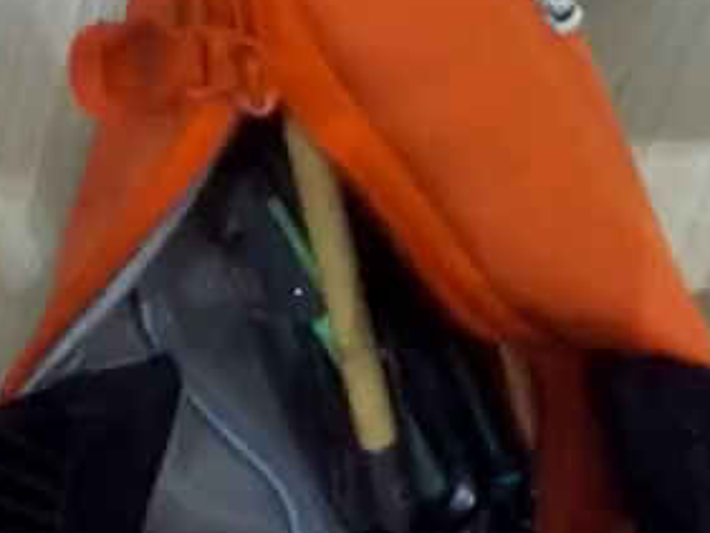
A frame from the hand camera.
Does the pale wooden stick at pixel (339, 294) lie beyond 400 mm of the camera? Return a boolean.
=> False
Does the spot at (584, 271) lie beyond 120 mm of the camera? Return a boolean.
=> True
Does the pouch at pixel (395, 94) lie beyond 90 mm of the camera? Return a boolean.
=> True
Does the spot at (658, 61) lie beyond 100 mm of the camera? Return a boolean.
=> True
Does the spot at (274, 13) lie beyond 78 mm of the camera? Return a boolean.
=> True
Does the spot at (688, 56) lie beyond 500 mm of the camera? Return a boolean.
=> False
